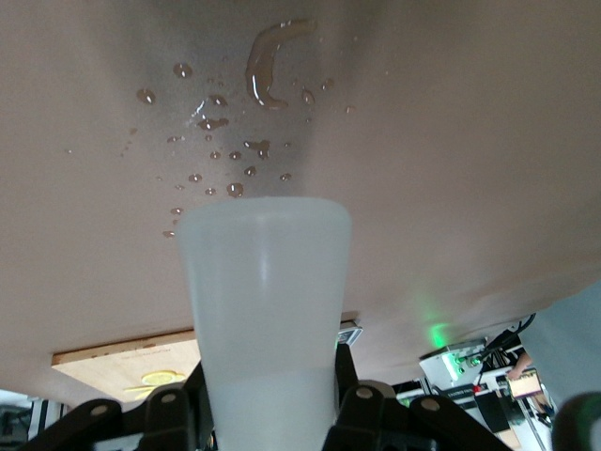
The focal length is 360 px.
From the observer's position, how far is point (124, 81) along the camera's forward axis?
19.9 centimetres

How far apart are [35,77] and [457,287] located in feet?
2.17

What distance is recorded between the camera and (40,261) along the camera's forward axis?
0.32 m

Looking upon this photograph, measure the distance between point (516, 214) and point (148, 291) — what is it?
455 millimetres

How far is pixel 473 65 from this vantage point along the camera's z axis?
0.795ft

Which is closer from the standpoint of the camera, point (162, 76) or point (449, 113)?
point (162, 76)

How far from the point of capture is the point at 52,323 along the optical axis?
1.388 feet

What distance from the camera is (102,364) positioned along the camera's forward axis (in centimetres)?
53.3

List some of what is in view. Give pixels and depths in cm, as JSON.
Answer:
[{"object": "small translucent whitish squeeze bottle", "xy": [265, 310], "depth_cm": 11.6}, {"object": "brown table covering", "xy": [470, 142], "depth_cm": 31.1}]

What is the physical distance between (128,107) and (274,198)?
0.14 metres

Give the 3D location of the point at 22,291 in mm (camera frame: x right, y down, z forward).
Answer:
(-274, 63, 352)

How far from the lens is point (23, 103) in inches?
7.74

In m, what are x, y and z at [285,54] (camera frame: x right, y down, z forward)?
(-0.010, -0.098, 0.207)

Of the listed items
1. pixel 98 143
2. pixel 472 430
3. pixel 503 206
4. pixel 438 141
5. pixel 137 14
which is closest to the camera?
pixel 472 430

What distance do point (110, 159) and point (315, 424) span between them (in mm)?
211

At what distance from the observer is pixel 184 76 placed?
205 millimetres

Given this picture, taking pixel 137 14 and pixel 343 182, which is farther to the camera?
pixel 343 182

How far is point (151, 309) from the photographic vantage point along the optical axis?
452 millimetres
